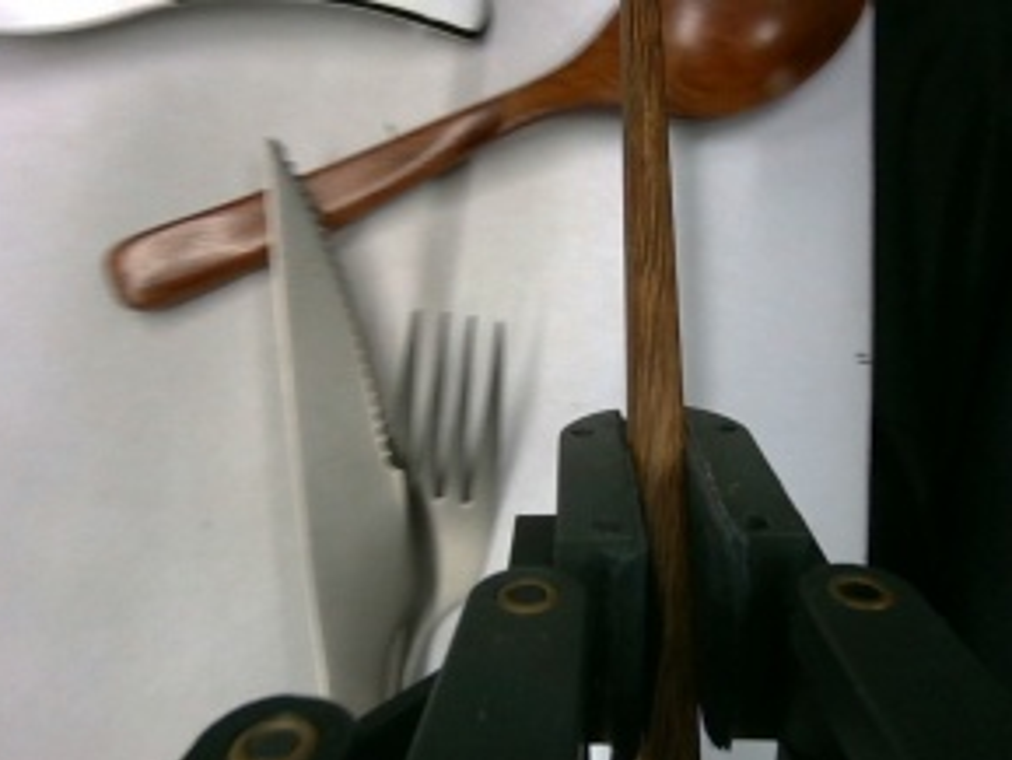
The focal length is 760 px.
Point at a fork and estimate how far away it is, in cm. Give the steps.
Position in the image: (446, 411)
Edge pixels: (411, 496), (495, 500)
Size in the image = √((495 - 411)² + (500 - 496)²) = 84 px
Physical size ≈ 1.8 cm
Depth = focal length · physical size / size in the image = 760 · 1.8 / 84 = 16.3 cm
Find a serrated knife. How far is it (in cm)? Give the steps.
Position in the image: (358, 555)
Edge pixels: (291, 432), (385, 418)
Size in the image = √((385 - 291)² + (432 - 418)²) = 95 px
Physical size ≈ 1.8 cm
Depth = focal length · physical size / size in the image = 760 · 1.8 / 95 = 14.4 cm
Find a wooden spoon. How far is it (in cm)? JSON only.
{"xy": [747, 47], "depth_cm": 17.1}
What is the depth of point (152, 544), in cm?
15.8
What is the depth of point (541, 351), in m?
0.171
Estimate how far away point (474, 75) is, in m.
0.181
